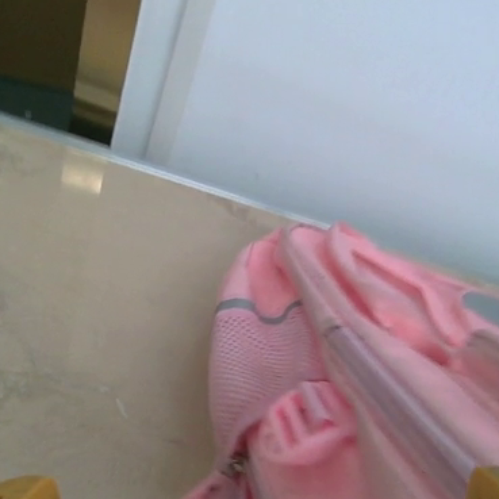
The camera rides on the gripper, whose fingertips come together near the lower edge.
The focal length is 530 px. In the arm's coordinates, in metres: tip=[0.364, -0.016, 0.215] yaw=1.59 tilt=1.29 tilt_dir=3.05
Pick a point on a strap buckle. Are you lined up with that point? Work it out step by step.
Strap buckle: at (300, 429)
Spot straight below the gripper: below the image
Gap right in the image ≈ 0.065 m
Gap up in the image ≈ 0.097 m
Image right, in the arm's axes = (cos(yaw), sin(yaw)) = (cos(1.59), sin(1.59)) = (-0.019, 1.000)
Image up, in the arm's axes = (-sin(yaw), cos(yaw)) = (-1.000, -0.019)
Move = gap right × image right + gap up × image up = 0.065 × (-0.019, 1.000) + 0.097 × (-1.000, -0.019) = (-0.098, 0.063) m
Goal = tip + move = (0.364, -0.016) + (-0.098, 0.063) = (0.266, 0.047) m
Distance to move = √((-0.098)² + 0.063²) = 0.117 m
Lined up (within 0.02 m)? 0.117 ≥ 0.02, so no
